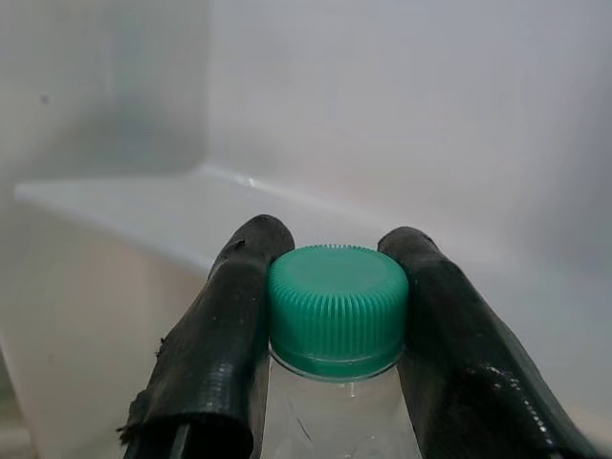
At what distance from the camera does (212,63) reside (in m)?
0.184

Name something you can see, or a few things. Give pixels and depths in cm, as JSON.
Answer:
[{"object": "green cap", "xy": [336, 307], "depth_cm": 6.8}]

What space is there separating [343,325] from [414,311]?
0.60 inches

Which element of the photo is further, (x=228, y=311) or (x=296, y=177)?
(x=296, y=177)

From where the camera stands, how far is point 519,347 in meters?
0.061

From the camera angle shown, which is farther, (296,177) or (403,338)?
(296,177)

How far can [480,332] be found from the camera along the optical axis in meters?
0.061

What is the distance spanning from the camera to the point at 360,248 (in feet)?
0.286

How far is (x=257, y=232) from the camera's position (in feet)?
0.294

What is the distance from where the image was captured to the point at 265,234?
0.294 feet

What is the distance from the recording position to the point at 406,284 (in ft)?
0.243

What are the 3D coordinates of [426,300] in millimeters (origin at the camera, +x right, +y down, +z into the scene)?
(21, 14, 69)

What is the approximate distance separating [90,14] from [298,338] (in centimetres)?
20.2

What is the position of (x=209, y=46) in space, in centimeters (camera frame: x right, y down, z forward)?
(-4.5, -8.3, 18.1)

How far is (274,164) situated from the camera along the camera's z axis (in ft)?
0.638

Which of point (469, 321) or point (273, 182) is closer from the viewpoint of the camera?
point (469, 321)
